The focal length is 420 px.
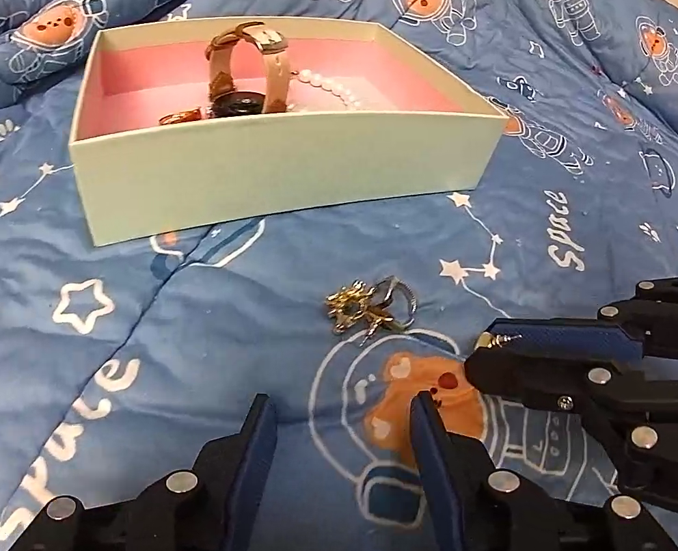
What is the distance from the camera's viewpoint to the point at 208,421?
114mm

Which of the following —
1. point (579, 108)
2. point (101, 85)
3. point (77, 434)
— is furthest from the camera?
point (579, 108)

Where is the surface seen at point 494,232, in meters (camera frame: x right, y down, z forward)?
(0.080, -0.023, 0.204)

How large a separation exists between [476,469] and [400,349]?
66mm

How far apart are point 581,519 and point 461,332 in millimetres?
97

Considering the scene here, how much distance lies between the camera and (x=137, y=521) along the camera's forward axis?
0.200ft

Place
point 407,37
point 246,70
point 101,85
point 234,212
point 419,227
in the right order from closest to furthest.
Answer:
point 234,212 < point 419,227 < point 101,85 < point 246,70 < point 407,37

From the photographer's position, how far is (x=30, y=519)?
2.96 inches

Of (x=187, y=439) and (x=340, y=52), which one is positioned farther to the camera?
(x=340, y=52)

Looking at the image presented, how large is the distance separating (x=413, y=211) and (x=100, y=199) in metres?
0.14

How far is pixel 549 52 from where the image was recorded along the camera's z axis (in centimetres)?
41.8

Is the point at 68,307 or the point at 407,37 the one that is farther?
the point at 407,37

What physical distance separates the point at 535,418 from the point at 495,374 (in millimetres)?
26

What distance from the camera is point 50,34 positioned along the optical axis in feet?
0.65

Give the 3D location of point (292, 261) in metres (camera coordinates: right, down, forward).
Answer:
(-0.018, -0.006, 0.164)

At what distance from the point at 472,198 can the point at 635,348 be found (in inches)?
4.96

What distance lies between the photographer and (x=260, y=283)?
0.15 m

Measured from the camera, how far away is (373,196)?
7.85 inches

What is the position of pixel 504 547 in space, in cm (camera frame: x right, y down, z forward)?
(2.9, 4.7, 5.8)

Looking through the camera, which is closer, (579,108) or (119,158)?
(119,158)

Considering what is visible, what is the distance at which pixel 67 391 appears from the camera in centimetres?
10.7

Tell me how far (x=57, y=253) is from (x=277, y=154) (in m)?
0.10

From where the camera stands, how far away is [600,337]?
4.86 inches
